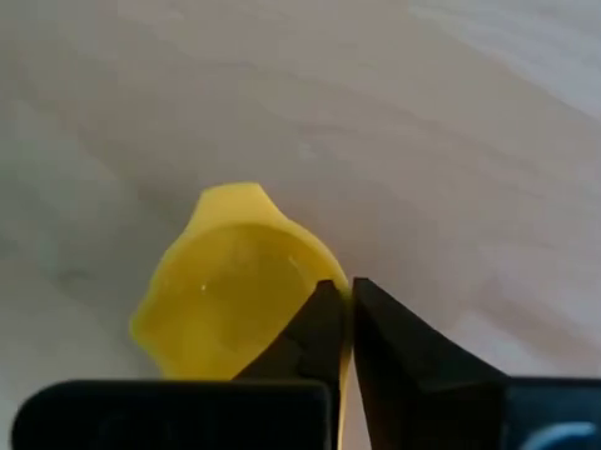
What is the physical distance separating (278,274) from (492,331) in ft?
0.21

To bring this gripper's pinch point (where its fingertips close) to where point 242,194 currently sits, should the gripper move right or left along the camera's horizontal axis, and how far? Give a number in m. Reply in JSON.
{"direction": "left", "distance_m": 0.029}

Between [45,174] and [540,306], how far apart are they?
0.17 metres

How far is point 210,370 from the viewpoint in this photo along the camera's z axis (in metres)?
0.13

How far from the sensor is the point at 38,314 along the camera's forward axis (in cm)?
14.9

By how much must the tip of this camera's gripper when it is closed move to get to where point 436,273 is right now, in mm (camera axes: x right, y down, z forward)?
(29, -5, 8)

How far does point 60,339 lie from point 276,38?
13.1cm

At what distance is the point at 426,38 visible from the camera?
0.394 feet

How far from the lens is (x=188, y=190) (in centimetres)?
13.7

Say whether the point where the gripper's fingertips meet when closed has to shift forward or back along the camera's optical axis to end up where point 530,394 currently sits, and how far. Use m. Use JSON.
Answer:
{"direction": "back", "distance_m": 0.075}

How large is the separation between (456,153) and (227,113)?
73 mm

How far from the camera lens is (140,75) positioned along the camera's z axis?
142mm

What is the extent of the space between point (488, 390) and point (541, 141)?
97mm

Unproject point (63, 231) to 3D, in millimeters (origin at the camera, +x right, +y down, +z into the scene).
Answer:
(-87, 3, 148)

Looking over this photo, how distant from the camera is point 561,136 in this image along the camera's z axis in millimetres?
111

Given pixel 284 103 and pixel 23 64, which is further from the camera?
pixel 23 64

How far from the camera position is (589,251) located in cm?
10.9

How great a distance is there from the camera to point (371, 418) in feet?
0.27

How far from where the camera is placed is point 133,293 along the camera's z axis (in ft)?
0.46

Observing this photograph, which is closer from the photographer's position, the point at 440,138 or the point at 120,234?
the point at 440,138

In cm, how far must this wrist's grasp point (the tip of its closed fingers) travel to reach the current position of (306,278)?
1.6

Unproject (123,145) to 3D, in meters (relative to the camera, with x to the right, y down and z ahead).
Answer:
(-0.063, -0.028, 0.143)

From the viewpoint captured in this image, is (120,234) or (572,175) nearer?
(572,175)

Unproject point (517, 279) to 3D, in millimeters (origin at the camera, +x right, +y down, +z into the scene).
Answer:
(60, 15, 112)

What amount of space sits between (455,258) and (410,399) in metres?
0.07
